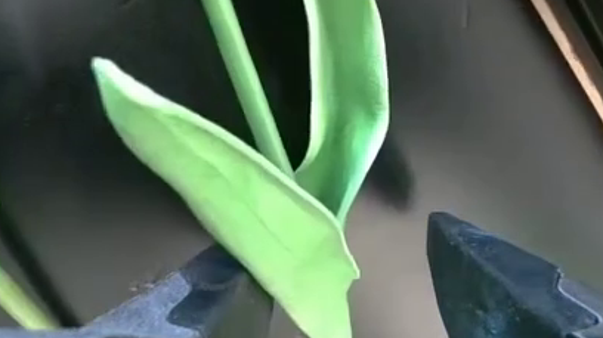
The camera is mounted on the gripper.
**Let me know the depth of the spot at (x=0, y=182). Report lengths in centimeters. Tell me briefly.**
The distance between the lens and the spot at (x=0, y=182) is 9.0cm.

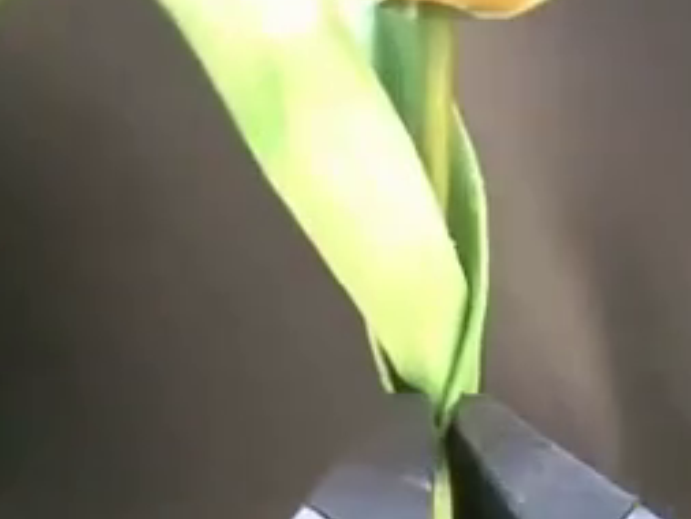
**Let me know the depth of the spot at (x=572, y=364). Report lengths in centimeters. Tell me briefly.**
The distance between the lens and the spot at (x=572, y=364) is 22.1cm.

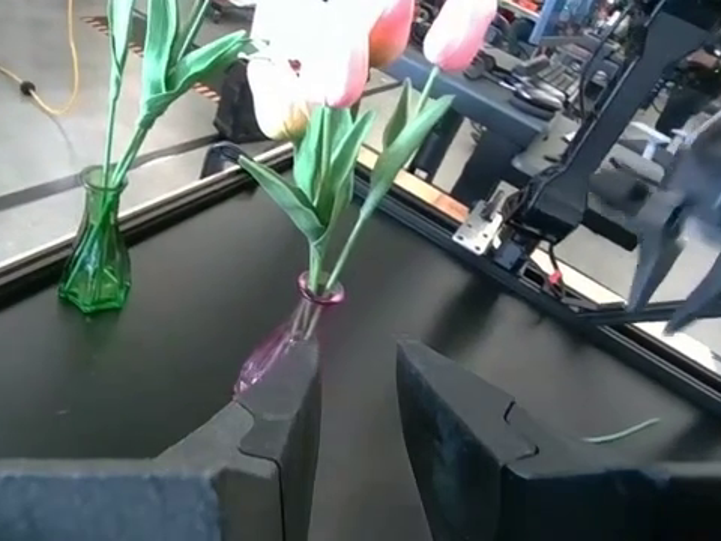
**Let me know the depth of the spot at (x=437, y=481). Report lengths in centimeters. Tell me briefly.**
The distance between the lens and the spot at (x=437, y=481) is 8.2cm.

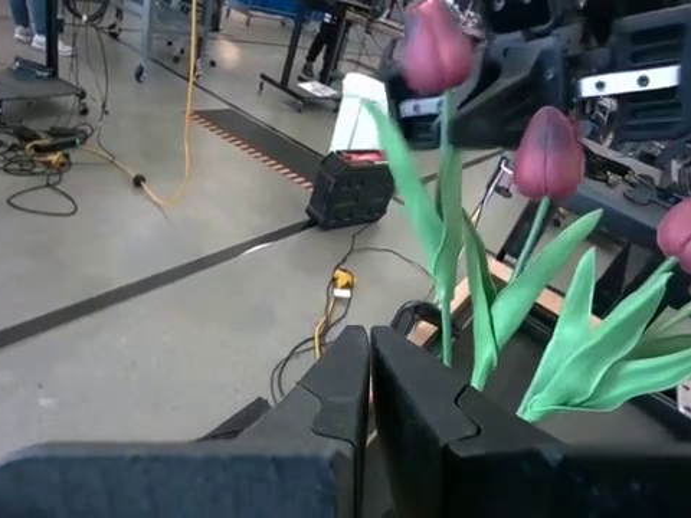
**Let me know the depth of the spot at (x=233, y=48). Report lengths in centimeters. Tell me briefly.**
The distance between the lens and the spot at (x=233, y=48) is 520.3cm.

